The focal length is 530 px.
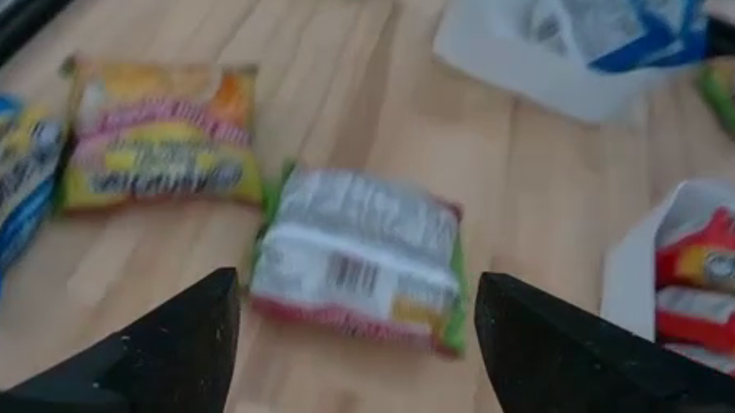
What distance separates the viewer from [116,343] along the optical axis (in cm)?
6.8

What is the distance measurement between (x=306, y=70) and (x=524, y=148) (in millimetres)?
200

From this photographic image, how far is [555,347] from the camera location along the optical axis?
0.081 metres

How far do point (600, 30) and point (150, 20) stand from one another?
385 mm

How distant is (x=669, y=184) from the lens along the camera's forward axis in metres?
0.501

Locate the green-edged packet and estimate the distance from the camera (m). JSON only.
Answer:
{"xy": [358, 254], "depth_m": 0.306}

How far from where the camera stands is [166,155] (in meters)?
0.320

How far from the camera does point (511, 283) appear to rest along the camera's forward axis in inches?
3.95

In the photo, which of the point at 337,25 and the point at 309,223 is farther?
the point at 337,25

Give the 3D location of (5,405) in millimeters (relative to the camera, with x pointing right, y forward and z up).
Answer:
(-25, 34, -14)

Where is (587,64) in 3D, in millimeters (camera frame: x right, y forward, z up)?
(188, 471, 123)

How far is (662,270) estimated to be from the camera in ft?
1.185

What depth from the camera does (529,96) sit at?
507mm

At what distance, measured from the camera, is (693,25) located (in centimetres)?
44.4

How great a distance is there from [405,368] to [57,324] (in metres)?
0.205

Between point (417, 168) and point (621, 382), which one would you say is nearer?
point (621, 382)

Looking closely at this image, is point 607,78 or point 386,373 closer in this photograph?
point 386,373

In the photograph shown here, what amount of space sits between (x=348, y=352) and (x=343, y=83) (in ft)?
0.761
